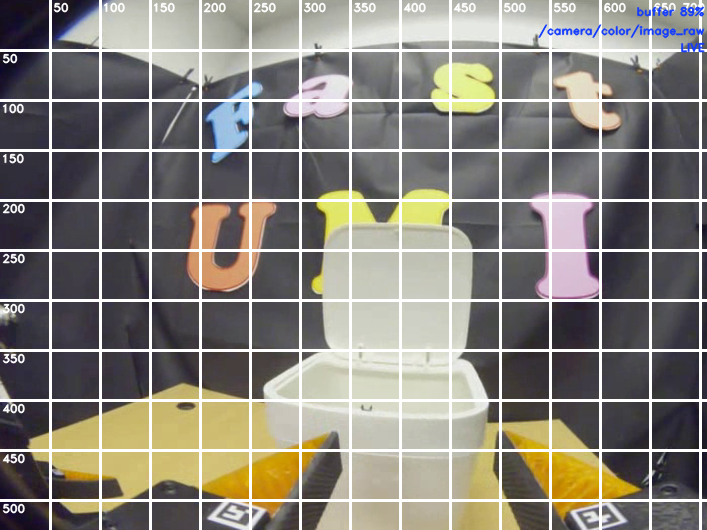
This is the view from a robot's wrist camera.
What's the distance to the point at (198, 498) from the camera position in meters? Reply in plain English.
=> The point at (198, 498) lies at roughly 0.066 meters from the camera.
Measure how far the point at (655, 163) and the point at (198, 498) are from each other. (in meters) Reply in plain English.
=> Between the point at (655, 163) and the point at (198, 498), the distance is 1.085 meters.
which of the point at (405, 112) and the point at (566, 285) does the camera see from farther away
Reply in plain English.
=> Checking the point at (405, 112) against the point at (566, 285), the farther from the camera turns out to be the point at (405, 112).
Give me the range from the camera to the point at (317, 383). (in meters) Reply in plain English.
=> From where the picture was taken, the point at (317, 383) is about 0.387 meters away.
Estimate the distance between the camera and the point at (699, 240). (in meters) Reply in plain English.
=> The picture puts the point at (699, 240) at a depth of 0.484 meters.
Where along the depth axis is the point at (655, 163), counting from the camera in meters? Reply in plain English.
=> From the lens, the point at (655, 163) is about 0.560 meters away.
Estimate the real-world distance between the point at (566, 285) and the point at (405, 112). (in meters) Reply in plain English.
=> The vector from the point at (566, 285) to the point at (405, 112) has a length of 0.724 meters.
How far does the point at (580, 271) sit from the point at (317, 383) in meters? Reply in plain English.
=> Measured in 3D, the distance from the point at (317, 383) to the point at (580, 271) is 0.646 meters.
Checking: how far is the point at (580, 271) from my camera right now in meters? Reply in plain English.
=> The distance from the camera to the point at (580, 271) is 0.627 meters.
